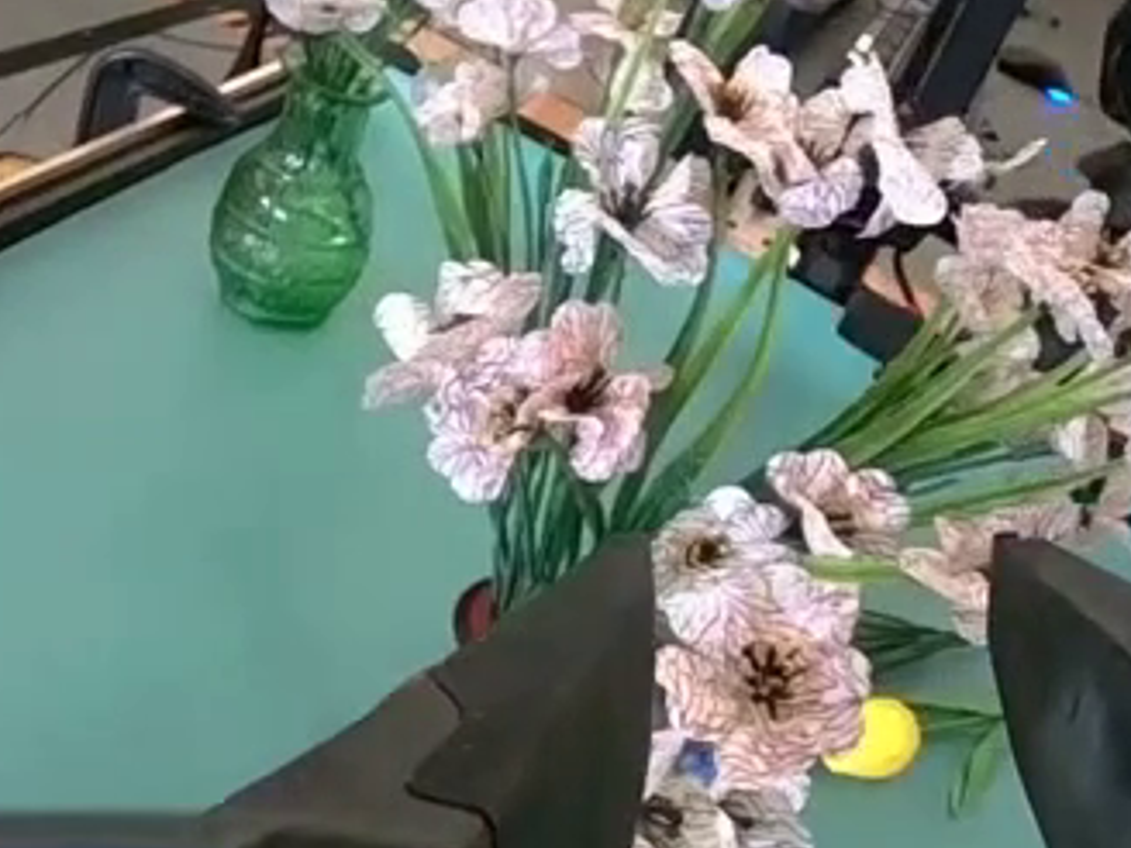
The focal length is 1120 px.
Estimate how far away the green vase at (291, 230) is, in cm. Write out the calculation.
Physical span ~ 11.9 cm
Endpoints: (254, 323), (344, 99)
Span in the image = sqrt((344 - 254)**2 + (323 - 99)**2) = 241 px
Distance = focal length * physical span / span in the image = 1120 * 11.9 / 241 = 55.3 cm
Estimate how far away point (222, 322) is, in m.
0.540
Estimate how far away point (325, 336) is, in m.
0.563
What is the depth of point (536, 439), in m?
0.204
